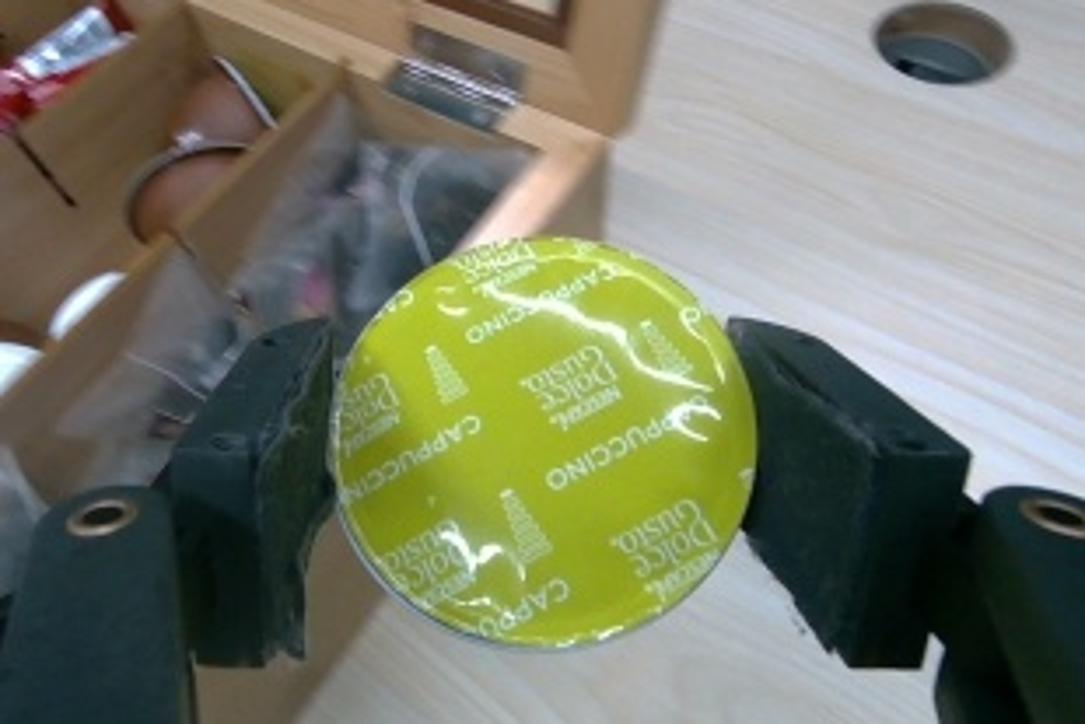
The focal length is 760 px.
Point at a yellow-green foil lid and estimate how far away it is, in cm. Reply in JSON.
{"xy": [540, 449], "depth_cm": 8.8}
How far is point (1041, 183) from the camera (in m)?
0.26
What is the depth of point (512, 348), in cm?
9.1
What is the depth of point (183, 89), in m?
0.26
